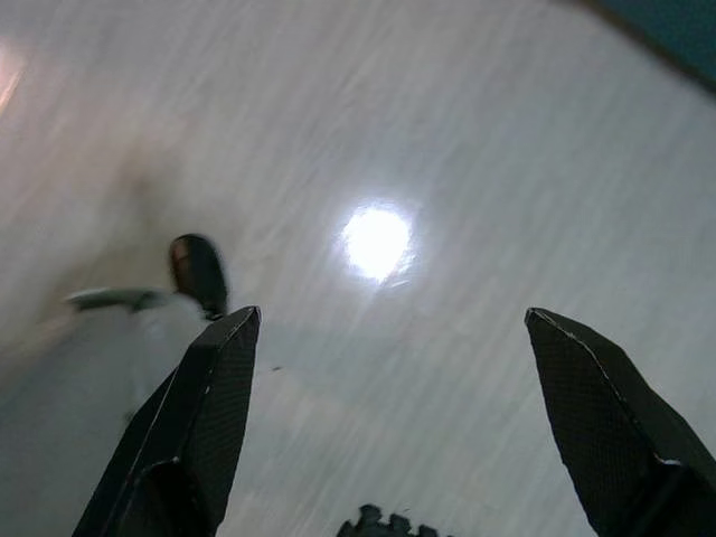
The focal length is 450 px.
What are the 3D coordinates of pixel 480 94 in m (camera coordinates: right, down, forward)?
(0.184, -0.258, 0.690)

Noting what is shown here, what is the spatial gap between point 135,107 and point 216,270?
0.850ft

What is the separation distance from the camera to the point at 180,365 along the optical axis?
0.08 m

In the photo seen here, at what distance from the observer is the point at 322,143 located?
661mm

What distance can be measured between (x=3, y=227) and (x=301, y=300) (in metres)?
0.42

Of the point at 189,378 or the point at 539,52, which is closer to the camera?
the point at 189,378

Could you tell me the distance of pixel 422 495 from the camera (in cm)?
72.3

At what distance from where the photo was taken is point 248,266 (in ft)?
2.16

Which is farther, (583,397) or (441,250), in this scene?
(441,250)

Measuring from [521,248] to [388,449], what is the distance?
1.244 ft

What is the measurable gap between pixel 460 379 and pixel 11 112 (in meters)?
0.75

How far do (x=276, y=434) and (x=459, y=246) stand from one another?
398 millimetres

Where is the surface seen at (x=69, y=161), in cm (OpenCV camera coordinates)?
(-40.2, -14.2, 62.7)

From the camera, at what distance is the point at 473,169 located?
69.6 cm

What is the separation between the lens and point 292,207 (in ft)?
2.17

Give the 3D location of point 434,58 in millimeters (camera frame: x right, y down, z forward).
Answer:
(114, -309, 683)

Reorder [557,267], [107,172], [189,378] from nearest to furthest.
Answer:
1. [189,378]
2. [107,172]
3. [557,267]

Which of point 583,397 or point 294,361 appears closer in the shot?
point 583,397

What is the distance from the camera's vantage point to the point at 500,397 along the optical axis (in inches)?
28.71

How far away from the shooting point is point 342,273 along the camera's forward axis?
26.63 inches

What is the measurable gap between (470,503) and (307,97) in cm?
68.6

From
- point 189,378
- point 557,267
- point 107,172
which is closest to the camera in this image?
point 189,378

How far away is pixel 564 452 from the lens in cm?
9.5
